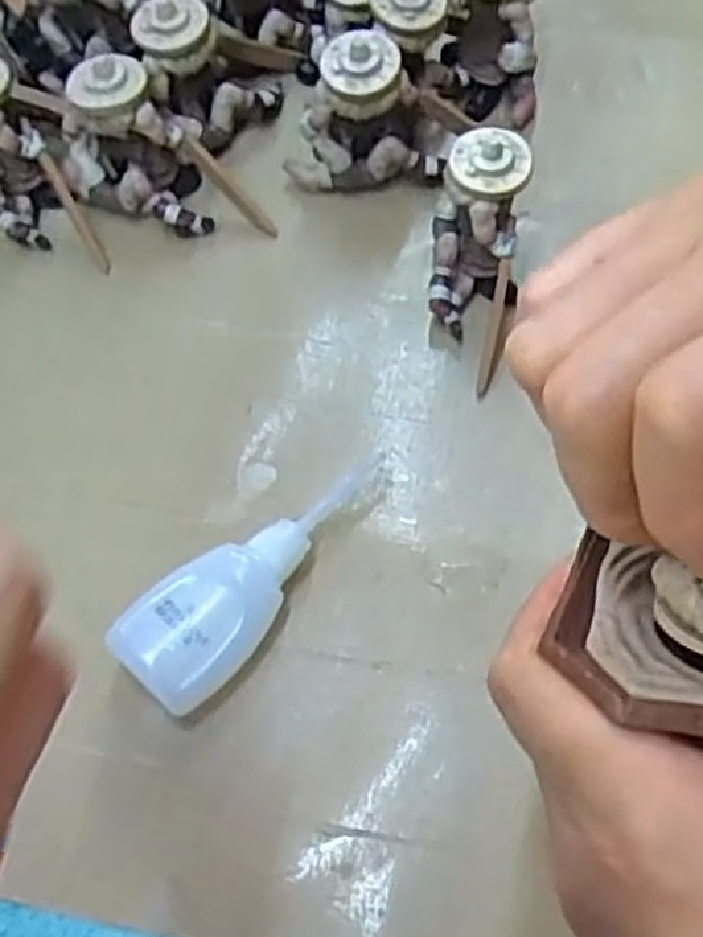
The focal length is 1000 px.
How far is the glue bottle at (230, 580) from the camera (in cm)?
31.1
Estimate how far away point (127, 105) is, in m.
0.34
